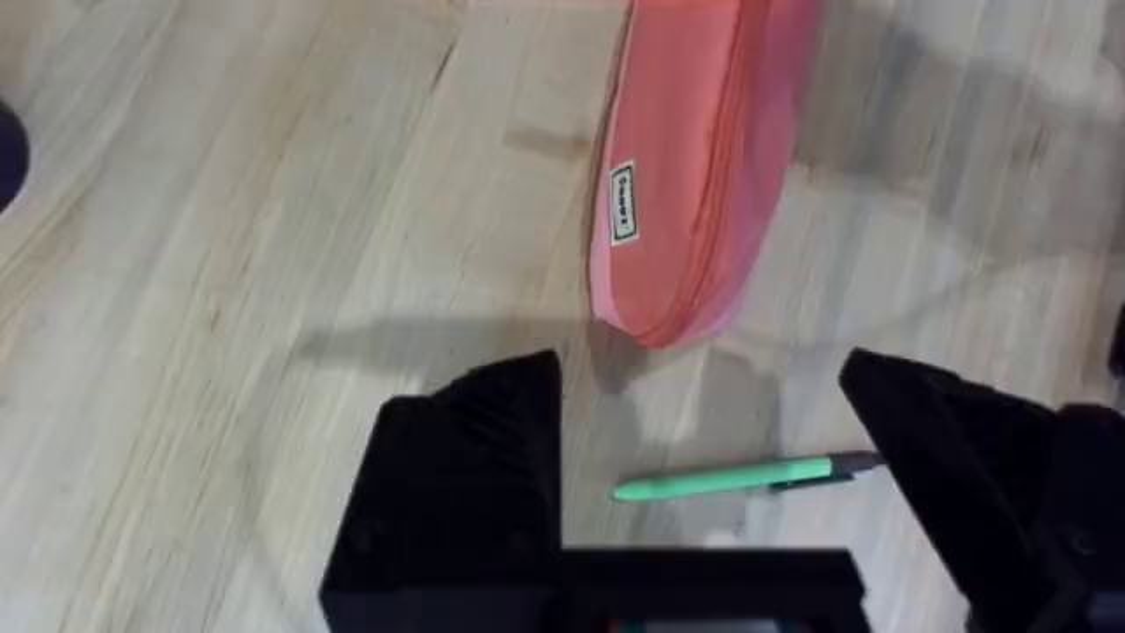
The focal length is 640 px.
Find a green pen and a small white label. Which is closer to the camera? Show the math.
Green pen: at (830, 468), depth ≈ 33.3 cm
Small white label: at (623, 203), depth ≈ 30.1 cm
Depths: 30.1 < 33.3
Answer: small white label
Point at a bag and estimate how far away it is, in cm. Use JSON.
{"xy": [716, 55], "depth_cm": 27.0}
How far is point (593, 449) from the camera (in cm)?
32.9
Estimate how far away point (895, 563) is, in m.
0.339
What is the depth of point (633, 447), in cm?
33.2
